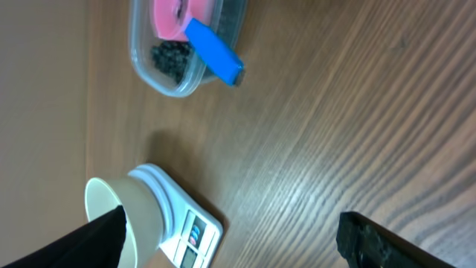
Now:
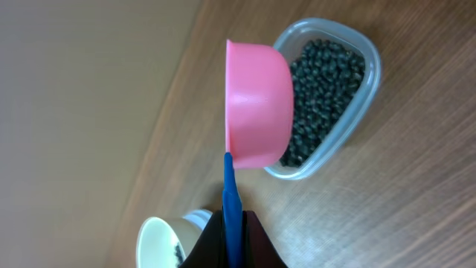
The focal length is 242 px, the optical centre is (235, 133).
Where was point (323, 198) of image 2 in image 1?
[232, 112]
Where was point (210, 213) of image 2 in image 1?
[150, 164]
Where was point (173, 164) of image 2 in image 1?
[112, 132]
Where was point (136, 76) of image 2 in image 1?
[41, 47]
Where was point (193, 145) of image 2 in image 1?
[122, 106]
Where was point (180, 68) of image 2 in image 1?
[90, 31]
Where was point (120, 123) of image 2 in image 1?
[44, 104]
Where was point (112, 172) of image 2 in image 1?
[56, 158]
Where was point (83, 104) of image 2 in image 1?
out of view
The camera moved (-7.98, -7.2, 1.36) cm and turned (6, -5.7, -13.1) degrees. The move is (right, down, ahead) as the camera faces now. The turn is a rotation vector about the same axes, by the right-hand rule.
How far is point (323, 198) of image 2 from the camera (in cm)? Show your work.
In image 1: (232, 112)
Lens distortion: small
With the camera's turn undone = (232, 112) rotated by (-6, 5.7, 13.1) degrees = (258, 140)
Disparity in x = 258 - 323 = -65 px
Pixels from centre = 258 - 235 = 23 px
Depth = (focal length × move right - pixels from centre × move ahead) / disparity = (242 × (-7.98) - 23 × 1.36) / (-65) = (-1931.16 - 31.28) / (-65) = -1962.44 / (-65) = 30.2 cm
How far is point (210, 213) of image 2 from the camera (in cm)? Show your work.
In image 1: (150, 164)
Lens distortion: small
With the camera's turn undone = (150, 164) rotated by (-6, 5.7, 13.1) degrees = (167, 171)
Disparity in x = 167 - 210 = -43 px
Pixels from centre = 167 - 235 = -68 px
Depth = (focal length × move right - pixels from centre × move ahead) / disparity = (242 × (-7.98) - (-68) × 1.36) / (-43) = (-1931.16 - (-92.48)) / (-43) = -1838.68 / (-43) = 42.8 cm
